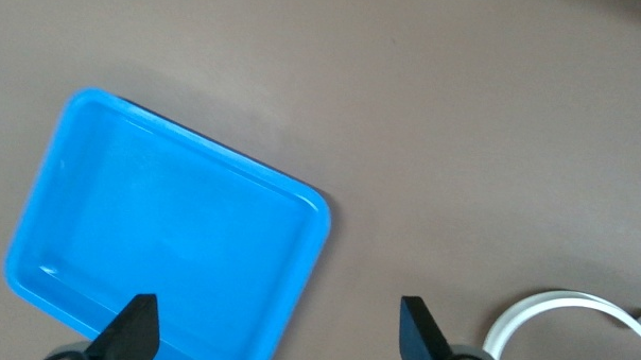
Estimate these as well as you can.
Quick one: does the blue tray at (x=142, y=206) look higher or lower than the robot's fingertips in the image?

higher

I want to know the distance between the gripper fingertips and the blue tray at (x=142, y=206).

14.5 in

